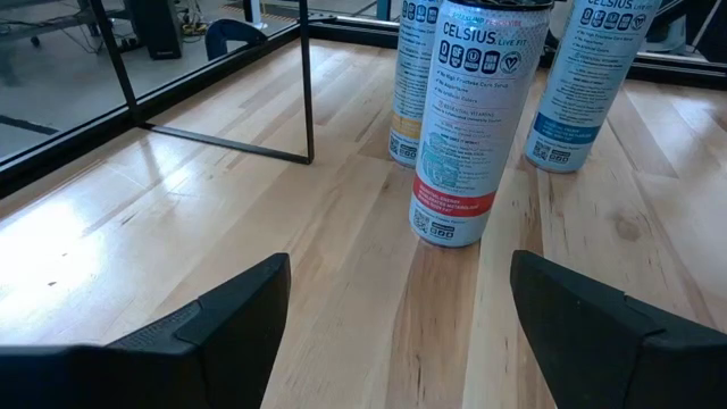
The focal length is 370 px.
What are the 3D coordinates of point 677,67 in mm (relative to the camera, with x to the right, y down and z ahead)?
(485, -217, 567)

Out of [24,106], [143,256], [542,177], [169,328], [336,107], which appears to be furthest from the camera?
[24,106]

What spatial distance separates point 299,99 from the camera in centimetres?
45.9

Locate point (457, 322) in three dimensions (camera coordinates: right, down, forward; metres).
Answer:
(0.054, 0.068, 0.217)

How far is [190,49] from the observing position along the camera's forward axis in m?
3.413

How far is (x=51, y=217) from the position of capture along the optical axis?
273 mm

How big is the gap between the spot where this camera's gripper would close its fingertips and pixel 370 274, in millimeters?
137

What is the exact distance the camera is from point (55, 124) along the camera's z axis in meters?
2.168

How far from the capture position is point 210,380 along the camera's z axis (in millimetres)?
63

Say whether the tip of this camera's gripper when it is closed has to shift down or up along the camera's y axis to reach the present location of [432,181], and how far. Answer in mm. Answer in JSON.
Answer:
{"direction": "up", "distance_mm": 36}

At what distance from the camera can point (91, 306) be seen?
216 mm

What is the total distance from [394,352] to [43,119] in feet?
9.414

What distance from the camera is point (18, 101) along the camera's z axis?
2379 millimetres

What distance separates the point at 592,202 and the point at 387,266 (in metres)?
0.197

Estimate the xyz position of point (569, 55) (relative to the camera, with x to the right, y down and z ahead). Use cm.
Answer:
(16.5, -12.3, 29.5)

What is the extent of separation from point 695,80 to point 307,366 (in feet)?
2.310

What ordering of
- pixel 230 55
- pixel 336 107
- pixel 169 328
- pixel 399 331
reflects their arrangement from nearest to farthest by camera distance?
pixel 169 328
pixel 399 331
pixel 336 107
pixel 230 55

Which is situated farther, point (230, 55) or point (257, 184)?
point (230, 55)

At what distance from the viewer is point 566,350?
0.080m

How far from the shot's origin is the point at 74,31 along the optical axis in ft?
11.002

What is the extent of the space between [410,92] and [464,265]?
14.9 centimetres

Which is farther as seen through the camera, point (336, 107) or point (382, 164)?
point (336, 107)

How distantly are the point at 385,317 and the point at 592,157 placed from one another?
0.965 feet

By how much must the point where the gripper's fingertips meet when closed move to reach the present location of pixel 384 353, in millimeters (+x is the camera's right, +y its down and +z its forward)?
(0, 61, 90)

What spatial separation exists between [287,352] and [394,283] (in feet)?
0.258

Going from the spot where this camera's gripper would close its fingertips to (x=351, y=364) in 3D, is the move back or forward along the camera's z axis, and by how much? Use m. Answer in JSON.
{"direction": "forward", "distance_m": 0.085}
